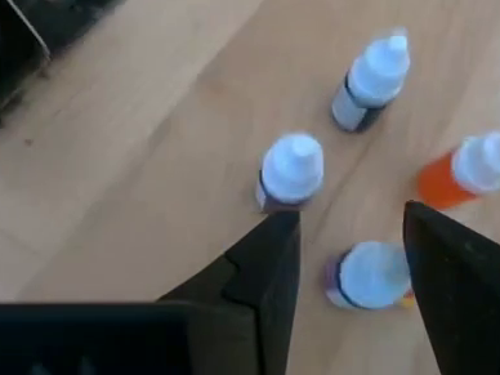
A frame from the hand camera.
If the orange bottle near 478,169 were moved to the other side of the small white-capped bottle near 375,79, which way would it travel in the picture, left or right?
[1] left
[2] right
[1]
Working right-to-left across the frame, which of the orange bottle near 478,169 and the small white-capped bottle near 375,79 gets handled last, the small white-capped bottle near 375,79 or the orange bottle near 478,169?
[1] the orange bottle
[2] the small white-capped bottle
[2]
